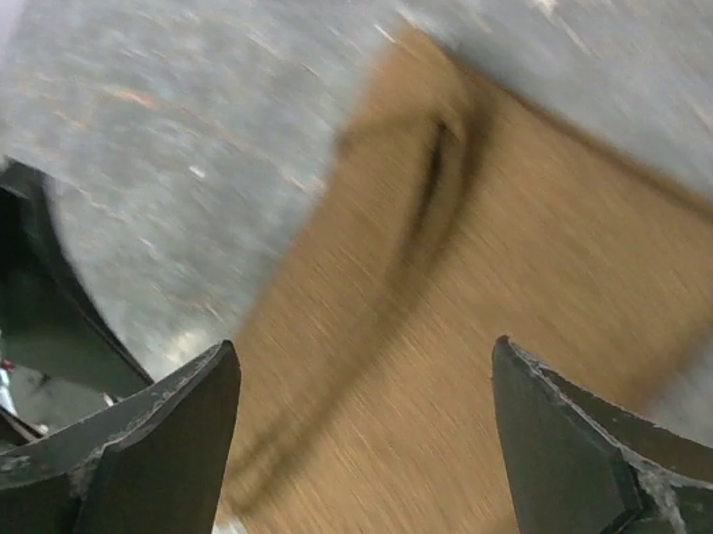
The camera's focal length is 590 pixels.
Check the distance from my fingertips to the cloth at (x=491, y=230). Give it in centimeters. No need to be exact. About 9 cm straight-line.
